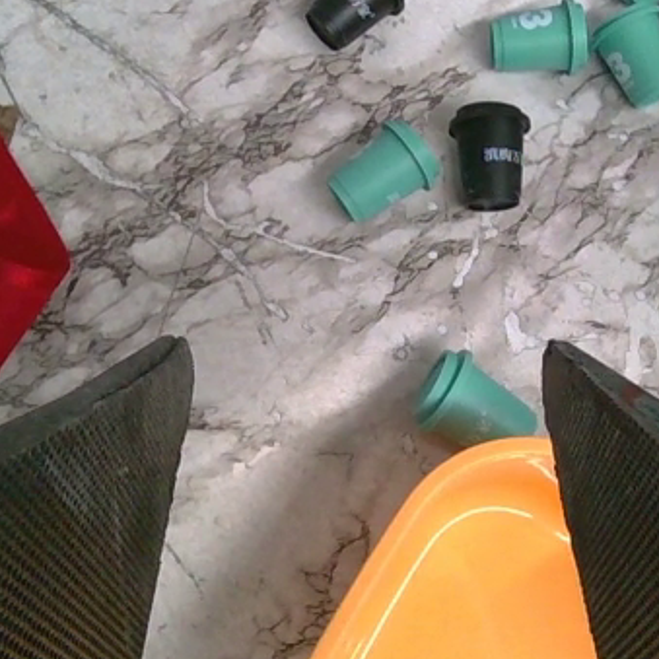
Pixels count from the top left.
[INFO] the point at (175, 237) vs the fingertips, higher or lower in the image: higher
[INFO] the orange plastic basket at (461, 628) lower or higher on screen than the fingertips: lower
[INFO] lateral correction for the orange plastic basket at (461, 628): right
